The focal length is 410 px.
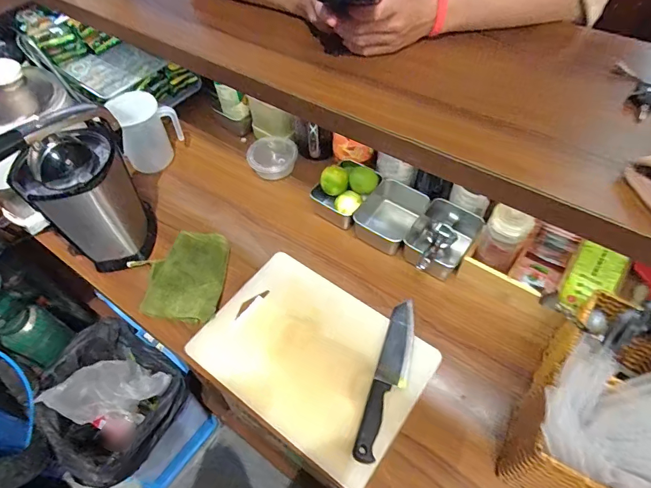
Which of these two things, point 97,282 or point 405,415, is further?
point 97,282

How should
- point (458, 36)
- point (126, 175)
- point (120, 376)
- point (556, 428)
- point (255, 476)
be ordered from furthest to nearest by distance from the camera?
point (255, 476) → point (120, 376) → point (126, 175) → point (458, 36) → point (556, 428)

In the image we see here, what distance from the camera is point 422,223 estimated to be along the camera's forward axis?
0.814 m

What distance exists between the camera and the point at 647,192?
0.414 m

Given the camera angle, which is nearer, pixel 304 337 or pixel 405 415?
pixel 405 415

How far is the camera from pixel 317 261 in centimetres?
80.7

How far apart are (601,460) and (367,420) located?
284mm

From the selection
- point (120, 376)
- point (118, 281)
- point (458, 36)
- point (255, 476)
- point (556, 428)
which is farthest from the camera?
point (255, 476)

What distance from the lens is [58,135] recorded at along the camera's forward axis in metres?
0.633

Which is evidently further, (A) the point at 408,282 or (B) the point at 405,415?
(A) the point at 408,282

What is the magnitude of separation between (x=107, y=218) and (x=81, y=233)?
6.1 centimetres

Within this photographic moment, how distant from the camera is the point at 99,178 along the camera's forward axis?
648 mm

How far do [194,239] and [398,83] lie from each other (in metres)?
0.469

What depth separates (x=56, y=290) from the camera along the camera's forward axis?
1.303 meters

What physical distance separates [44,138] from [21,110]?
19.5 cm

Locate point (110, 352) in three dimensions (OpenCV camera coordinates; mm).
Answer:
(-616, 309, 1164)

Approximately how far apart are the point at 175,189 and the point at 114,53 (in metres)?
0.378

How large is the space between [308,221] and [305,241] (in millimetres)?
48

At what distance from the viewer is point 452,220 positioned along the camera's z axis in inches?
32.34

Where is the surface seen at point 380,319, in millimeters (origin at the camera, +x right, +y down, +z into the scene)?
(94, 130, 711)

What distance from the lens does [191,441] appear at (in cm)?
131.6

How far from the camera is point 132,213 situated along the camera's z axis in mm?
748

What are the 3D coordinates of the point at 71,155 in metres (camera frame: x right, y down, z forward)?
(-0.410, -0.142, 0.657)
